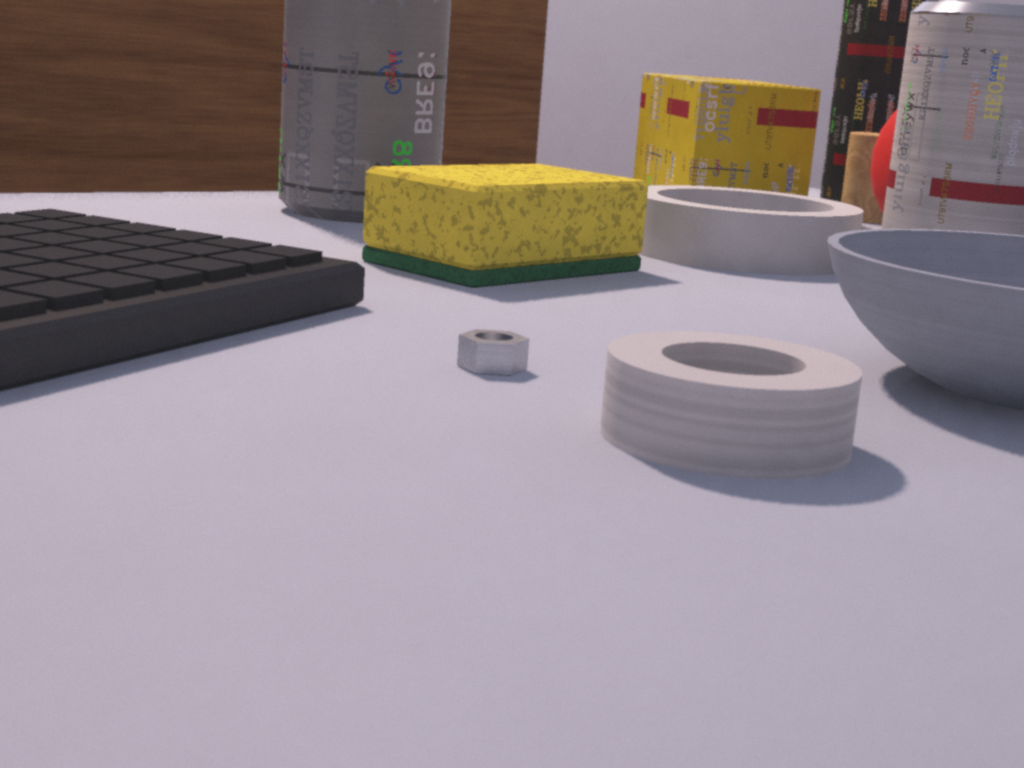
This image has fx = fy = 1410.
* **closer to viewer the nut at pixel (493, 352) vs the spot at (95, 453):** The spot at (95, 453).
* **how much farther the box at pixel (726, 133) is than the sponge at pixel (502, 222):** 25.5 centimetres.
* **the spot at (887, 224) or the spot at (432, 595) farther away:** The spot at (887, 224).
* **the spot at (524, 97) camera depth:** 118.9 centimetres.
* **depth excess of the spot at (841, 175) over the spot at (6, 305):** 50.2 centimetres.
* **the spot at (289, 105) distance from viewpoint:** 62.1 centimetres.
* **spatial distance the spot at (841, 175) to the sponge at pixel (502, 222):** 39.6 centimetres.
